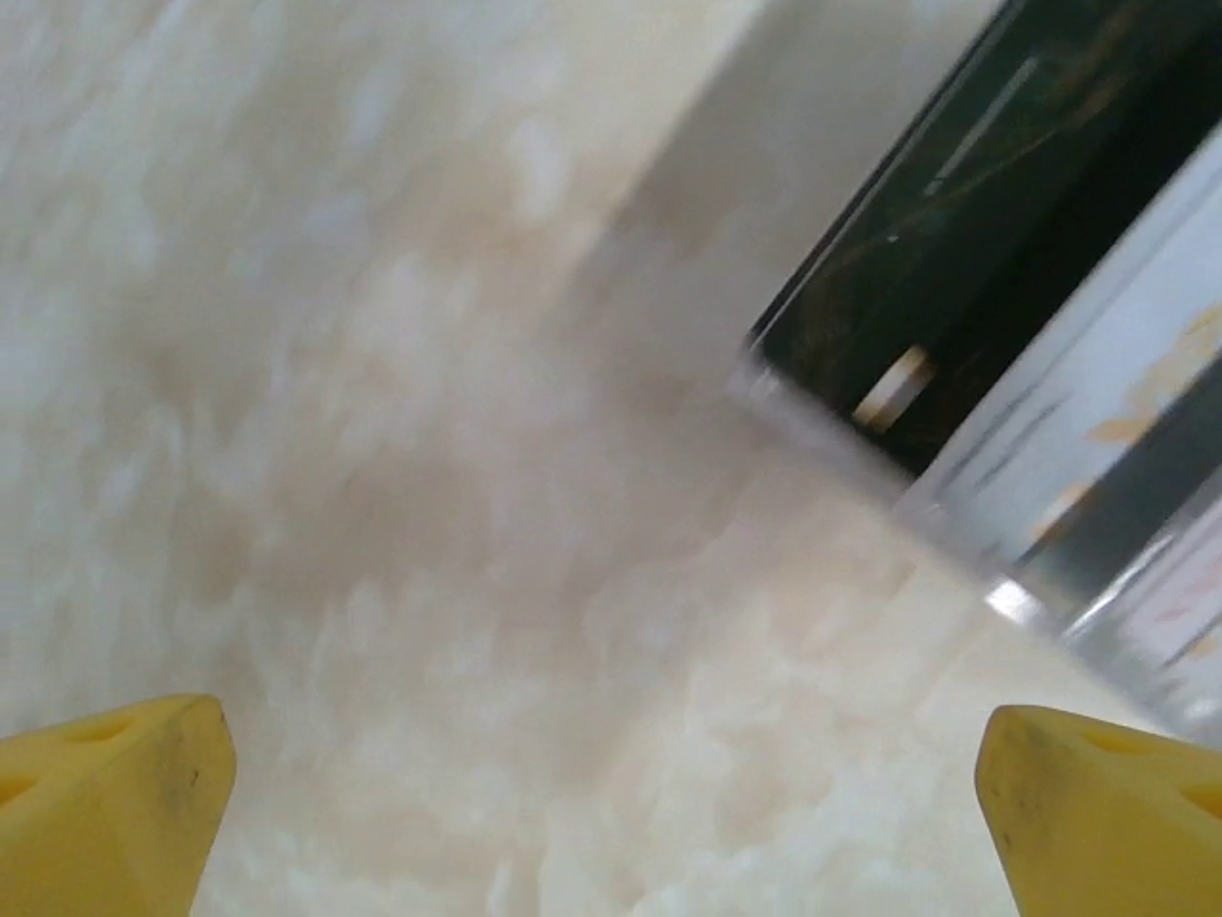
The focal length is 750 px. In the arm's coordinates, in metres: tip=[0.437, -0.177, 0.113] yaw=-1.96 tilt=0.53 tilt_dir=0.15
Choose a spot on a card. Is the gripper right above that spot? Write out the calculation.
Card: pixel (1146, 384)
Spot straight below the gripper: (716, 601)
Gap right in the picture ≈ 0.076 m
Gap up in the picture ≈ 0.047 m
Picture right, in the arm's axes = (cos(yaw), sin(yaw)) = (cos(-1.96), sin(-1.96)) = (-0.379, -0.925)
Picture up, in the arm's axes = (-sin(yaw), cos(yaw)) = (0.925, -0.379)
Move = gap right × picture right + gap up × picture up = 0.076 × (-0.379, -0.925) + 0.047 × (0.925, -0.379) = (0.015, -0.088) m
Goal = tip + move = (0.437, -0.177) + (0.015, -0.088) = (0.452, -0.265) m
Distance to move = √(0.015² + (-0.088)²) = 0.089 m
Lined up (within 0.02 m)? 0.089 ≥ 0.02, so no
